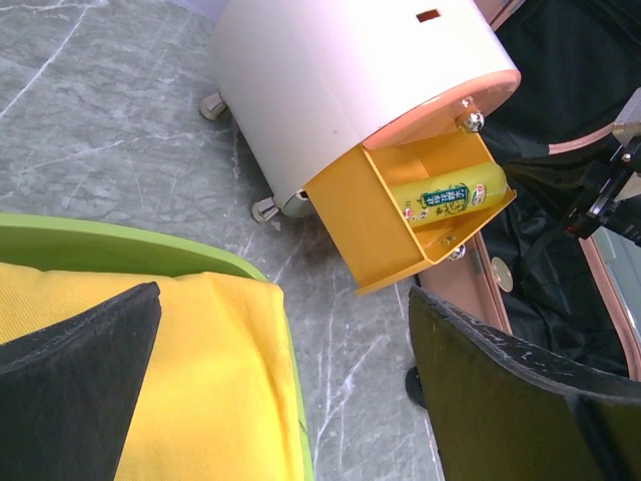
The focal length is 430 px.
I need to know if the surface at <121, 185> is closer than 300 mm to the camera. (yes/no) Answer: no
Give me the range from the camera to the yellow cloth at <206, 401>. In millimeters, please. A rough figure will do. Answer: 266 mm
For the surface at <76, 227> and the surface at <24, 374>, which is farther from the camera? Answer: the surface at <76, 227>
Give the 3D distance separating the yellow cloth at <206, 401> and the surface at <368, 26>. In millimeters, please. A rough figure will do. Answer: 276 mm
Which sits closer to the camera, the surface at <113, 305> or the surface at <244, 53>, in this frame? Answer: the surface at <113, 305>
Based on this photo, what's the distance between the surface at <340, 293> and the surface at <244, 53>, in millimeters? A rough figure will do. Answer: 269 mm
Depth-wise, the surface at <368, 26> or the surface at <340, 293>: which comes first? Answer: the surface at <368, 26>
